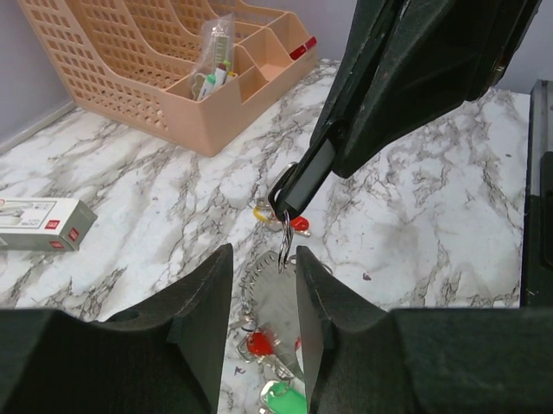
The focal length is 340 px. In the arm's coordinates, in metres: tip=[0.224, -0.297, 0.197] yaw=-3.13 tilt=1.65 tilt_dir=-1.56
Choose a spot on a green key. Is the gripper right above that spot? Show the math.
Green key: pixel (282, 400)
Spot straight below the gripper: (284, 386)
Error right in the image ≈ -0.001 m
Error up in the image ≈ -0.011 m
Image right, in the arm's axes = (cos(yaw), sin(yaw)) = (cos(-3.13), sin(-3.13)) = (-1.000, -0.012)
Image up, in the arm's axes = (-sin(yaw), cos(yaw)) = (0.012, -1.000)
Move = error right × image right + error up × image up = -0.001 × (-1.000, -0.012) + (-0.011) × (0.012, -1.000) = (0.001, 0.011) m
Goal = tip + move = (0.224, -0.297) + (0.001, 0.011) = (0.225, -0.286) m
Length of the move = √(0.001² + 0.011²) = 0.011 m
Lined up (within 0.02 m)? 0.011 < 0.02, so yes
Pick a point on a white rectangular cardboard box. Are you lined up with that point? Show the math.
White rectangular cardboard box: pixel (48, 224)
Spot straight below the gripper: (284, 386)
Error right in the image ≈ -0.254 m
Error up in the image ≈ 0.154 m
Image right, in the arm's axes = (cos(yaw), sin(yaw)) = (cos(-3.13), sin(-3.13)) = (-1.000, -0.012)
Image up, in the arm's axes = (-sin(yaw), cos(yaw)) = (0.012, -1.000)
Move = error right × image right + error up × image up = -0.254 × (-1.000, -0.012) + 0.154 × (0.012, -1.000) = (0.256, -0.151) m
Goal = tip + move = (0.224, -0.297) + (0.256, -0.151) = (0.480, -0.448) m
Length of the move = √(0.256² + (-0.151)²) = 0.297 m
Lined up (within 0.02 m)? 0.297 ≥ 0.02, so no
